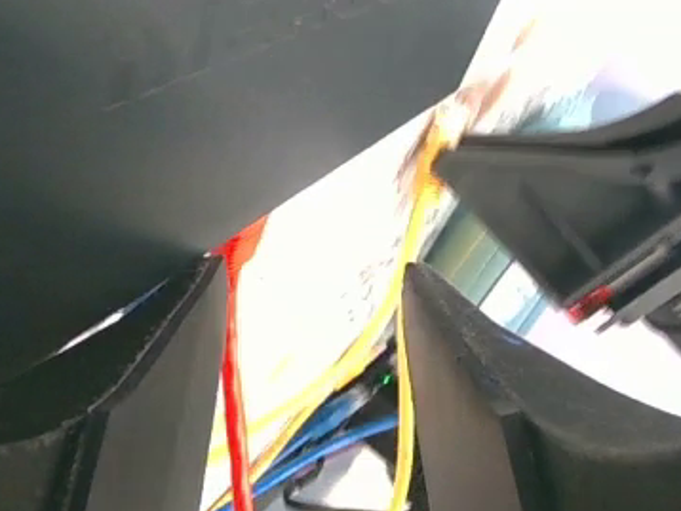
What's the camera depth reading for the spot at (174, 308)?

It's roughly 11.2 cm from the lens.

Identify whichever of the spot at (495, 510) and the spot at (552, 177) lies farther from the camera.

The spot at (552, 177), by depth.

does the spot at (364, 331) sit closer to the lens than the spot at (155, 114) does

No

